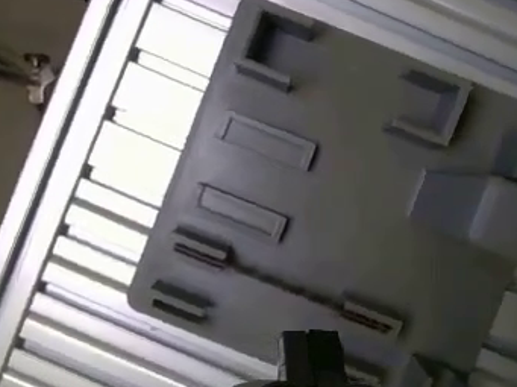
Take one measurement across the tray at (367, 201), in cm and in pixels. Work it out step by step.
Real size ≈ 21.6 cm
Edges: (183, 148), (511, 277)
Size in the image = √((511 − 183)² + (277 − 148)²) = 352 px
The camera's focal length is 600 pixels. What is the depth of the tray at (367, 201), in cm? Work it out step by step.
Distance from the camera = focal length × real size ÷ size in the image = 600 × 21.6 ÷ 352 = 36.8 cm
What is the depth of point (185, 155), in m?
0.365
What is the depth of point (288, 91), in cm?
36.1
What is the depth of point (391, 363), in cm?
36.9
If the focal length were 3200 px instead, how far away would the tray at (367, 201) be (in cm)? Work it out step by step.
Distance from the camera = focal length × real size ÷ size in the image = 3200 × 21.6 ÷ 352 = 196.4 cm
